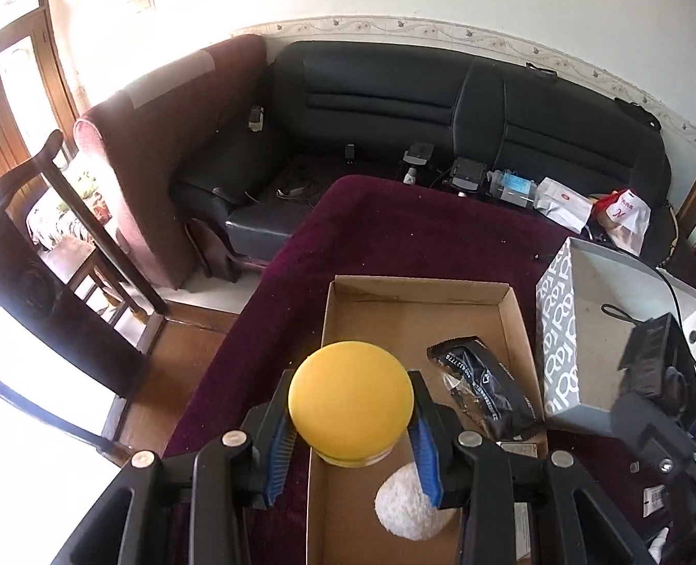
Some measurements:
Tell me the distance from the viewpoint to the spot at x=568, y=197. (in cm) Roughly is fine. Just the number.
88
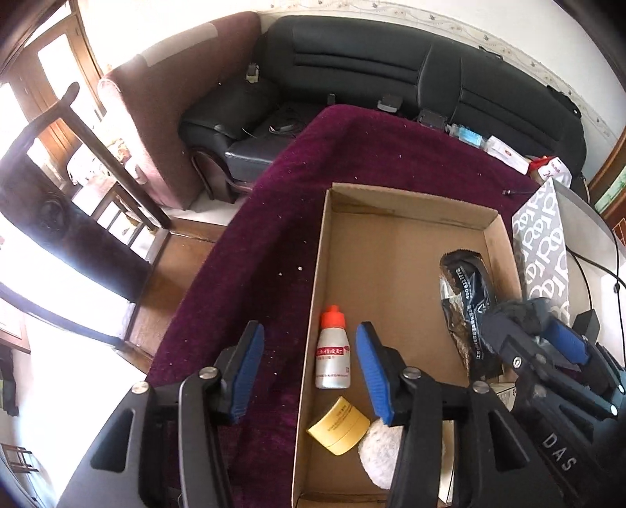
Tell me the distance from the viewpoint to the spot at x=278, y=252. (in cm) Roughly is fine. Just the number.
24
